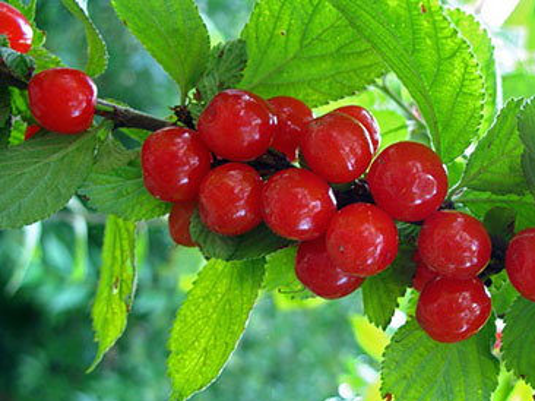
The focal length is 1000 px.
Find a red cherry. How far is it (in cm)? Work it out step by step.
Location: (408, 180)
Endpoints: (380, 152), (436, 210)
Size in the image = √((436 − 380)² + (210 − 152)²) = 81 px
Real size ≈ 1.3 cm
Distance = focal length × real size / size in the image = 1000 × 1.3 / 81 = 16.0 cm
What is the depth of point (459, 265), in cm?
15.5
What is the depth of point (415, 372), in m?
0.179
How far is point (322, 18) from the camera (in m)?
0.179
